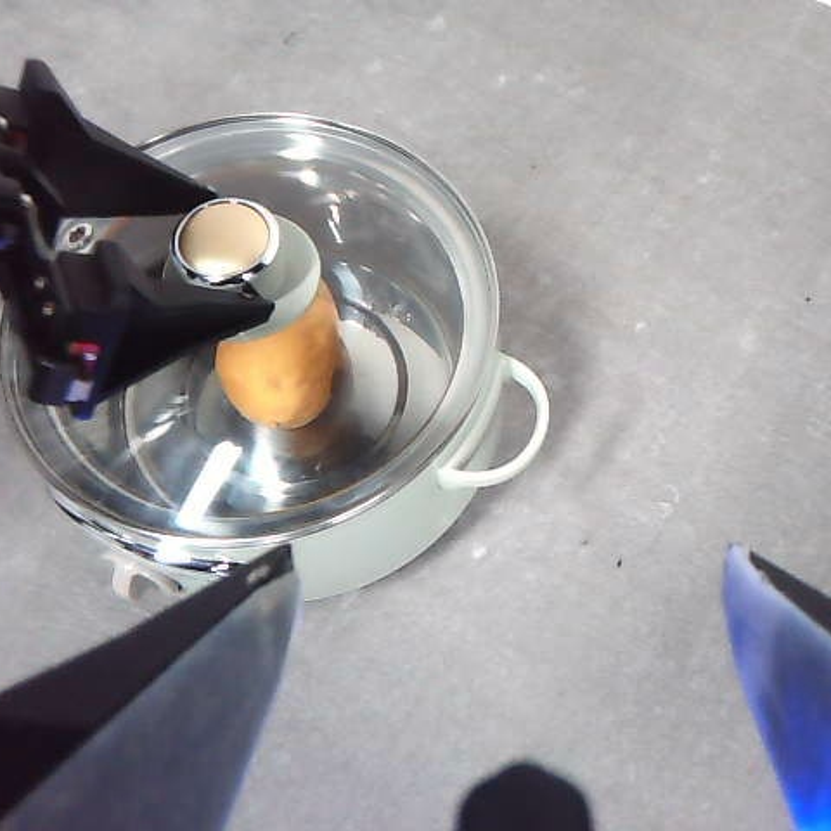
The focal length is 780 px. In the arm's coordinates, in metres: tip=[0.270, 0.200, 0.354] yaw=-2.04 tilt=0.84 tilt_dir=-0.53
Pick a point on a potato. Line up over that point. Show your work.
Potato: pixel (281, 371)
Going straight down, the gripper lands at: (466, 734)
Offset right in the picture ~ -0.105 m
Offset up in the picture ~ 0.167 m
Picture right, in the arm's axes = (cos(yaw), sin(yaw)) = (cos(-2.04), sin(-2.04)) = (-0.452, -0.892)
Picture up, in the arm's axes = (-sin(yaw), cos(yaw)) = (0.892, -0.452)
Move = offset right * picture right + offset up * picture up = -0.105 * (-0.452, -0.892) + 0.167 * (0.892, -0.452) = (0.196, 0.018) m
Goal = tip + move = (0.270, 0.200) + (0.196, 0.018) = (0.466, 0.218) m
Distance to move = sqrt(0.196**2 + 0.018**2) = 0.197 m
Already lined up (within 0.02 m)? 0.197 >= 0.02, so no
